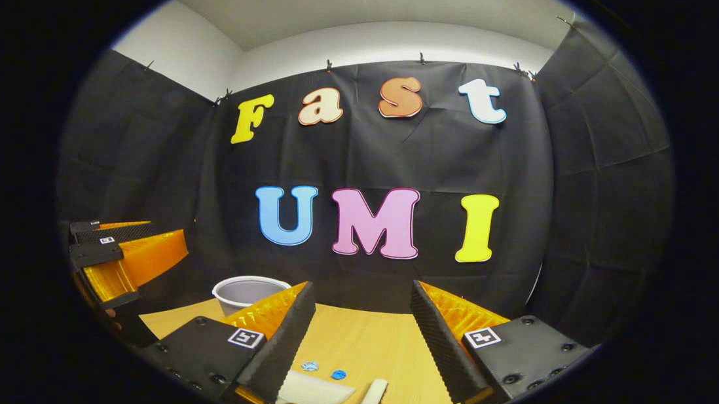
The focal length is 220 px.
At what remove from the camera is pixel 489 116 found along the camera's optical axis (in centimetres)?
77.0

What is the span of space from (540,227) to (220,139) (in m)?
2.00

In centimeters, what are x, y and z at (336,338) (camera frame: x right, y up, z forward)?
(-9.5, -62.1, 67.3)

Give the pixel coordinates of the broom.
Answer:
[368, 397]

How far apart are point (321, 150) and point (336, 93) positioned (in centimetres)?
37.6

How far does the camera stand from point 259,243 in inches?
42.02

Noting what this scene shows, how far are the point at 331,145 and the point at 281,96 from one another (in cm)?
57.3

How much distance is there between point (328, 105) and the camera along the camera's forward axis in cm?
100.0

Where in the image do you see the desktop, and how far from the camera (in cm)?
(368, 342), 65.7 cm

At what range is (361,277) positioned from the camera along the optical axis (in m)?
0.93

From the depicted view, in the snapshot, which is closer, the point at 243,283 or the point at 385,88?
the point at 243,283

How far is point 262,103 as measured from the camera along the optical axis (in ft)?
3.68

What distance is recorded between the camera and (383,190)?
899 mm

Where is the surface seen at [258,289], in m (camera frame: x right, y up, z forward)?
(-0.369, -0.363, 0.646)

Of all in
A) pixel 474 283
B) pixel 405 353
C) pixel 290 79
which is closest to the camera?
pixel 405 353

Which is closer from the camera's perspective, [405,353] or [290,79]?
[405,353]

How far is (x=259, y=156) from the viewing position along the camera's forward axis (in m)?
1.09

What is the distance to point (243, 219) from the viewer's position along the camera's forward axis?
110.4 centimetres

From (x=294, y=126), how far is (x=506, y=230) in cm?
120.6
